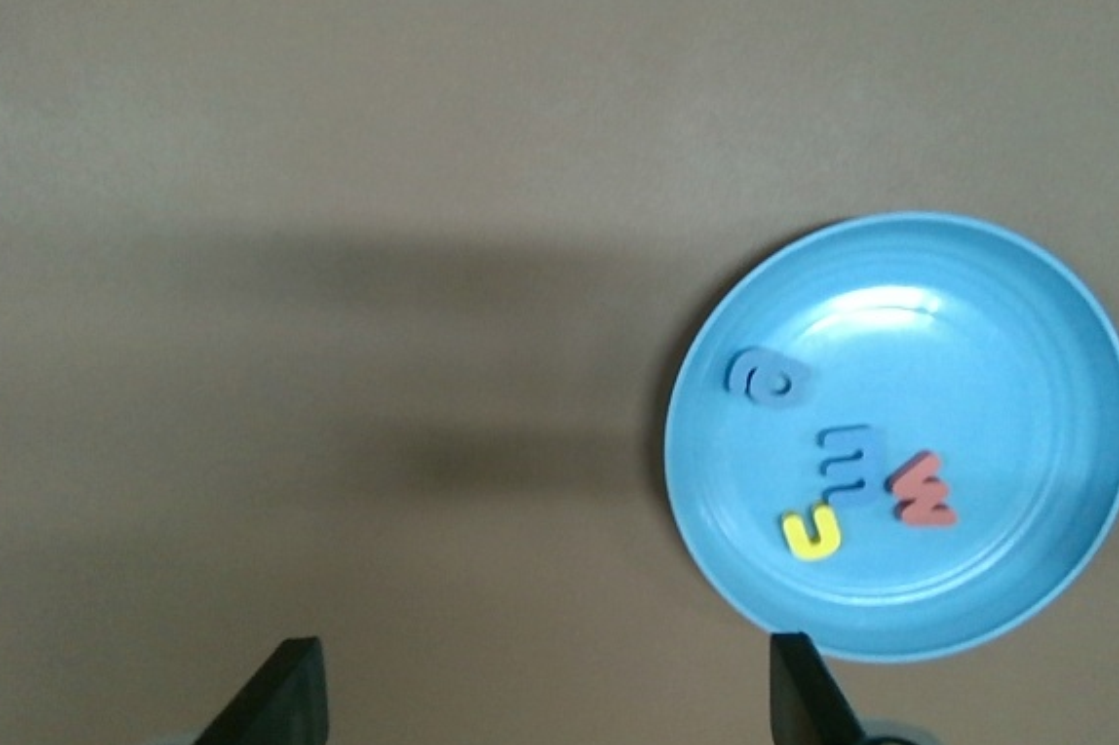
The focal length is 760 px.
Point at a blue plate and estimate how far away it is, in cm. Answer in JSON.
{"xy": [903, 396], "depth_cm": 33.1}
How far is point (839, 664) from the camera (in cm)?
36.1
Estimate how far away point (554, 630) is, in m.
0.36
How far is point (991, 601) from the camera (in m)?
0.33
